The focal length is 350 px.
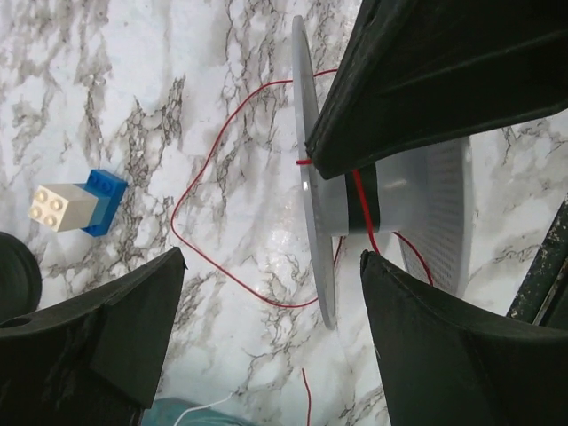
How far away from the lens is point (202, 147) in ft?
1.156

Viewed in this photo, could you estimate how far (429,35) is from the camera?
95mm

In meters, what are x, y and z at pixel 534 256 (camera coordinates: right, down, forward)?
(0.230, 0.036, 0.319)

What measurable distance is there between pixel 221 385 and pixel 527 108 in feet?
1.250

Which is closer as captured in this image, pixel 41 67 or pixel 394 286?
pixel 394 286

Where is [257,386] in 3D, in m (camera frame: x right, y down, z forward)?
(-0.031, 0.183, 0.374)

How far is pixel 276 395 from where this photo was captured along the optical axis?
37.2 cm

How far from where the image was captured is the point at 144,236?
0.373 metres

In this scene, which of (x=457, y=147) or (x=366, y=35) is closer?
(x=366, y=35)

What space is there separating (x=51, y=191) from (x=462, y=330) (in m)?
0.335

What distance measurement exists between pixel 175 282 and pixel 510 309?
0.325 metres

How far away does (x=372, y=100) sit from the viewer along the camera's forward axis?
0.357 feet

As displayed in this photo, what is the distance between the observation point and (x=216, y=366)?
1.242 feet

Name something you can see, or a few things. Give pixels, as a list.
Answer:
- thin red cable (172,218)

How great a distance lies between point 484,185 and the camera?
0.318 metres

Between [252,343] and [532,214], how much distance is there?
0.983 feet

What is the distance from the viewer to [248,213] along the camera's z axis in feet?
1.159

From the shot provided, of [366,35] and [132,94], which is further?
[132,94]
